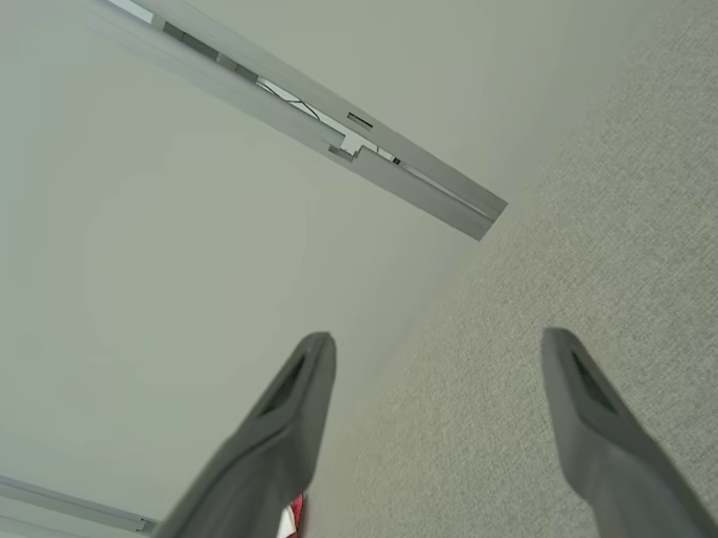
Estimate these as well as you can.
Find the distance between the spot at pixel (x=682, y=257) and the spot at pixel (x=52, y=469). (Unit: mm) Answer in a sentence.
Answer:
In the real scene, the spot at pixel (x=682, y=257) and the spot at pixel (x=52, y=469) are separated by 1277 mm, point to point.
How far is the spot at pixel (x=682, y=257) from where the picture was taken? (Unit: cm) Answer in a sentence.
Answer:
Along the camera's viewing axis, the spot at pixel (x=682, y=257) is 21.5 cm out.
